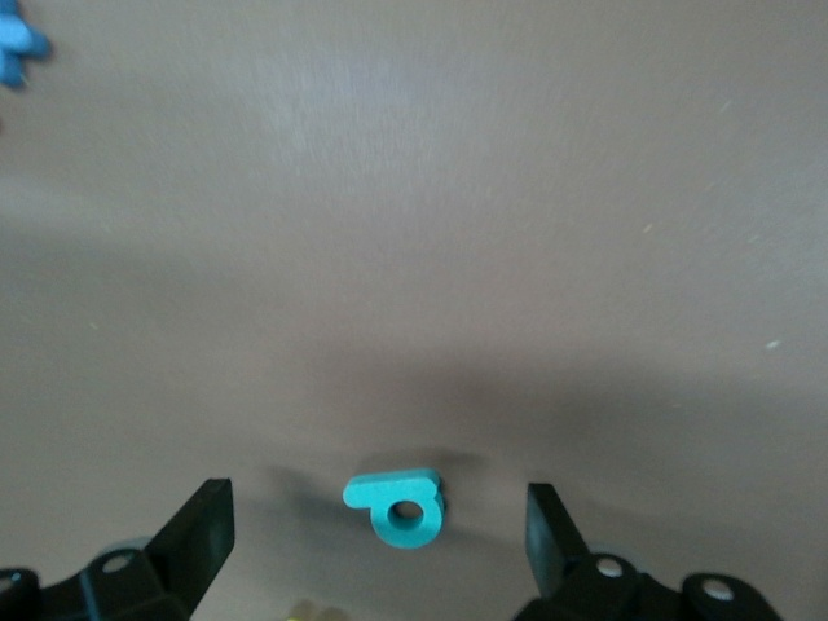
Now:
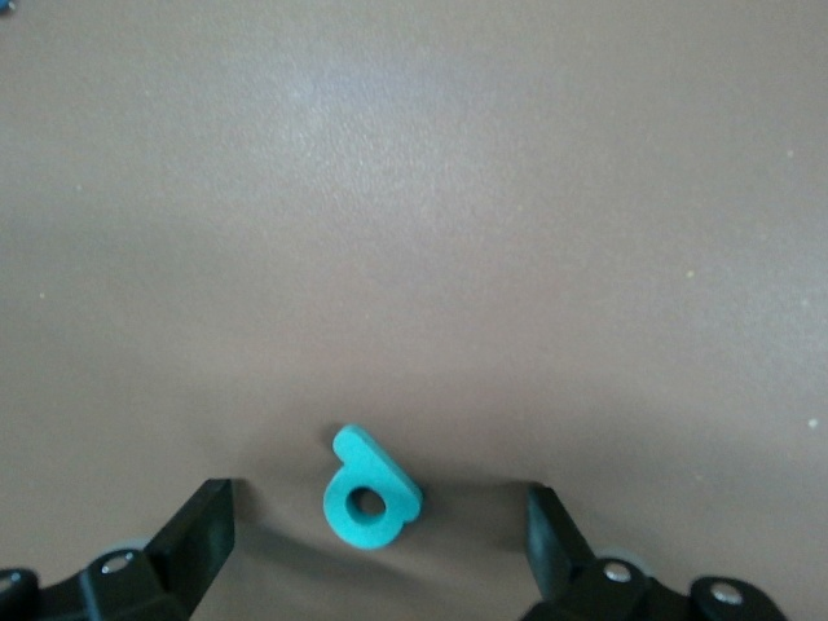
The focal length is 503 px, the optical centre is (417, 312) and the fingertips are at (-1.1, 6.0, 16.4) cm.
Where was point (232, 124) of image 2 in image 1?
[228, 155]
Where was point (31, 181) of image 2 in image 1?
[68, 230]
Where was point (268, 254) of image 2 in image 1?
[276, 263]
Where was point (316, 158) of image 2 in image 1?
[304, 172]
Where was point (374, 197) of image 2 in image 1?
[360, 198]
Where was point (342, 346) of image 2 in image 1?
[352, 333]
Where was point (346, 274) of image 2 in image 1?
[346, 272]
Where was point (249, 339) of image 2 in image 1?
[272, 339]
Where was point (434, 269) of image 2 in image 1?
[421, 254]
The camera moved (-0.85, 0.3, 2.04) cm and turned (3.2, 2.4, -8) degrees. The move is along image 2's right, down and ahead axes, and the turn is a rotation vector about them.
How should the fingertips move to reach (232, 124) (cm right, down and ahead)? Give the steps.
In image 1: (228, 155)
Lens distortion: small
With the camera's turn undone = (228, 155) rotated by (-3.2, -2.4, 8) degrees = (229, 157)
Shift in y = 157 − 124 = 33 px
Pixels from centre = 157 − 312 = -155 px
Depth = (focal length × move down − pixels from centre × move ahead) ÷ shift = (503 × 0.3 − (-155) × 2.04) ÷ 33 = (150.9 − (-316.2)) ÷ 33 = 467.1 ÷ 33 = 14.2 cm
Right of the camera = (x − centre x) × depth ÷ focal length = (232 − 417) × 14.2 ÷ 503 = -5.2 cm
Down from the camera = (y − centre y) × depth ÷ focal length = (124 − 312) × 14.2 ÷ 503 = -5.3 cm
Offset = (right, down, depth) − fingertips = (-5.2, -5.3, 14.2) − (-1.1, 6.0, 16.4) = (-4.1, -11.3, -2.2) cm
Between the fingers? no
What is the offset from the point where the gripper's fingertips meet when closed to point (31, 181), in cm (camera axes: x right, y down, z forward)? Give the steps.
In image 1: (68, 230)
Lens distortion: small
With the camera's turn undone = (68, 230) rotated by (-3.2, -2.4, 8) degrees = (53, 206)
Shift in y = 206 − 181 = 25 px
Pixels from centre = 206 − 312 = -106 px
Depth = (focal length × move down − pixels from centre × move ahead) ÷ shift = (503 × 0.3 − (-106) × 2.04) ÷ 25 = (150.9 − (-216.24)) ÷ 25 = 367.14 ÷ 25 = 14.7 cm
Right of the camera = (x − centre x) × depth ÷ focal length = (31 − 417) × 14.7 ÷ 503 = -11.3 cm
Down from the camera = (y − centre y) × depth ÷ focal length = (181 − 312) × 14.7 ÷ 503 = -3.8 cm
Offset = (right, down, depth) − fingertips = (-11.3, -3.8, 14.7) − (-1.1, 6.0, 16.4) = (-10.2, -9.8, -1.7) cm
Between the fingers? no
